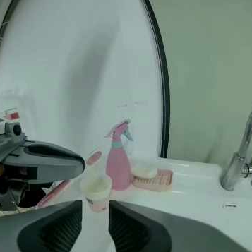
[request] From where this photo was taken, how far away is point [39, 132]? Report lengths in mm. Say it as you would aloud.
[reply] Seven hundred twenty-seven millimetres.
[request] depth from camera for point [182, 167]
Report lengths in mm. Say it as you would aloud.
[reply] Three hundred fifty-one millimetres.
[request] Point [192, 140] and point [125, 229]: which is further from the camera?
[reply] Point [192, 140].
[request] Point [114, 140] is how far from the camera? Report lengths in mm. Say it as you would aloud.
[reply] Two hundred ninety-two millimetres.
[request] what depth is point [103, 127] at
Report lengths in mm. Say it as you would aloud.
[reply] Four hundred sixty-seven millimetres.
